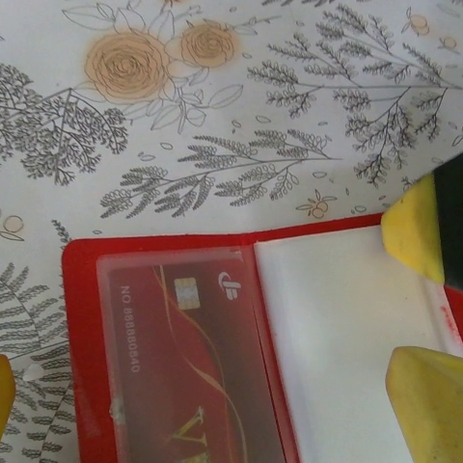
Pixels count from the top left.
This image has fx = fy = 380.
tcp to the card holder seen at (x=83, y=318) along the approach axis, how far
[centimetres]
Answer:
2.4
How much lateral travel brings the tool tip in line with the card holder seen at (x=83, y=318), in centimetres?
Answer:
left by 3.6
